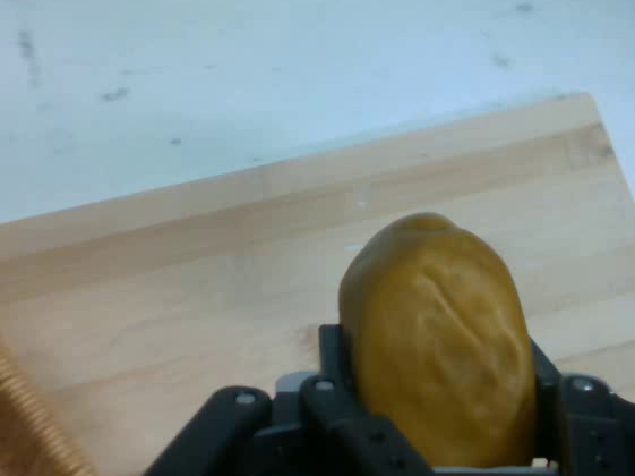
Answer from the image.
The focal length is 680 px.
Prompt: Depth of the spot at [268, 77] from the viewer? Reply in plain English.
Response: Around 0.394 m.

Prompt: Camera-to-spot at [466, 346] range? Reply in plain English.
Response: It's about 0.139 m away.

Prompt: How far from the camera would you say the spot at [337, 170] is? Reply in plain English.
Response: Roughly 0.368 m from the viewpoint.

